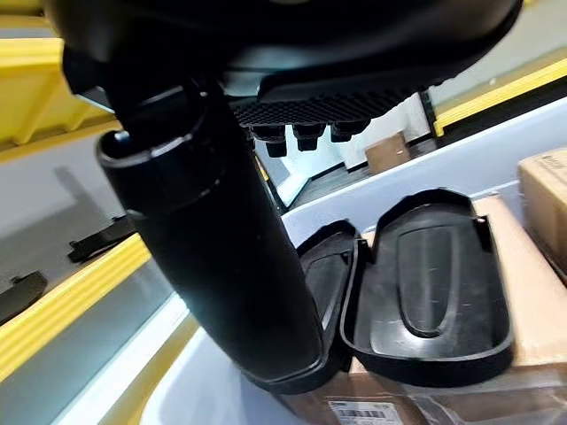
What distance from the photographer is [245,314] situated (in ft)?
0.25

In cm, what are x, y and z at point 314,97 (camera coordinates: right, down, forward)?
(0.8, -3.3, 7.1)

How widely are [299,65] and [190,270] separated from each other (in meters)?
0.06

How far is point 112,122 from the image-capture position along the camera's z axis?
877mm

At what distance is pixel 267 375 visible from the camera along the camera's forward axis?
9.3cm

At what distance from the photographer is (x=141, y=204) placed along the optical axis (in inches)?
2.49

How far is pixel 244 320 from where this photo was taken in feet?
0.25

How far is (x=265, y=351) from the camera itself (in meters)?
0.09

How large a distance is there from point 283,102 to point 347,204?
0.964 feet

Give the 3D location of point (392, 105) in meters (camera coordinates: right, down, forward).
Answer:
(0.031, -0.033, 0.076)

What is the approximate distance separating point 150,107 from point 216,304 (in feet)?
0.17

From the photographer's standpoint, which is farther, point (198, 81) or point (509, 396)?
point (509, 396)

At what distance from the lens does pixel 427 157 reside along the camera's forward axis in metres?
0.31

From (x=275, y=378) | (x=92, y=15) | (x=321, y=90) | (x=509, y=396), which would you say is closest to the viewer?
(x=92, y=15)

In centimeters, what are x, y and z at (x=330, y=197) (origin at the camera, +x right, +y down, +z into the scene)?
(6.5, -3.2, 35.5)

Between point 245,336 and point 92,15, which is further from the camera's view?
point 245,336

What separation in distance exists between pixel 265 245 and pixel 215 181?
0.02 metres

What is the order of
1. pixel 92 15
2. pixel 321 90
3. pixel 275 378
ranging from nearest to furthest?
pixel 92 15 < pixel 321 90 < pixel 275 378

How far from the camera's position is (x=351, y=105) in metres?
0.07

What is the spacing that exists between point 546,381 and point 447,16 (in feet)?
0.65

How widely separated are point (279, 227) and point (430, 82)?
0.171 feet

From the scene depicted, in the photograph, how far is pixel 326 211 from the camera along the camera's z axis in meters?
0.36

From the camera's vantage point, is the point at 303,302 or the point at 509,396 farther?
the point at 509,396
